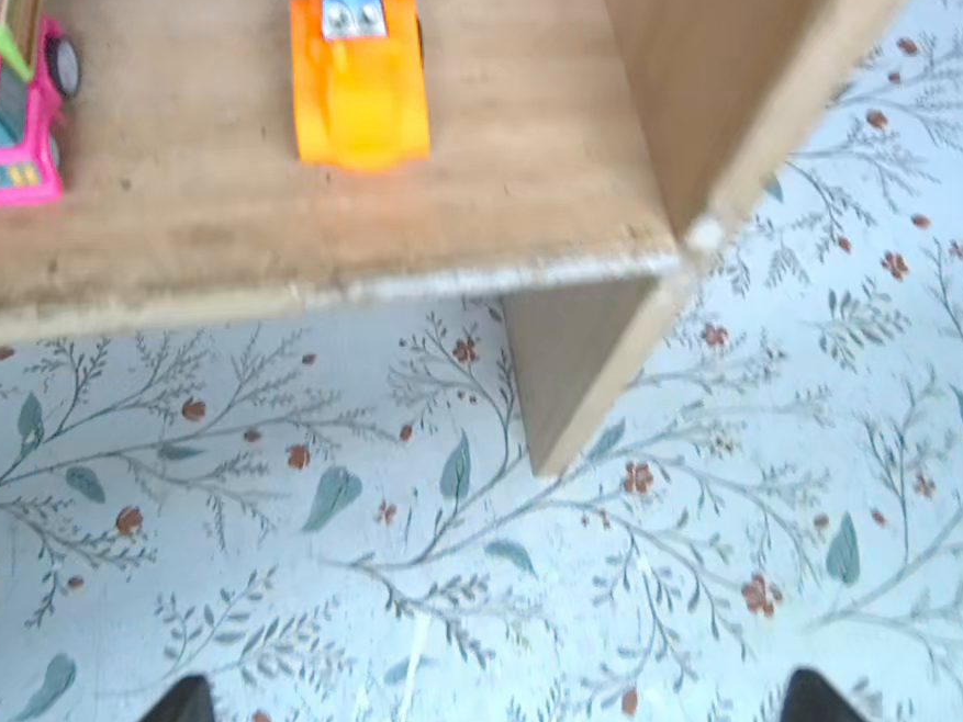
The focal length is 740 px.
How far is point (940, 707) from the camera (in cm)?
34.0
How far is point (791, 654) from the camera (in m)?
0.343
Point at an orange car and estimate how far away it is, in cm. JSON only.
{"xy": [356, 64], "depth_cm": 15.6}
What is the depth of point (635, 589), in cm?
34.8
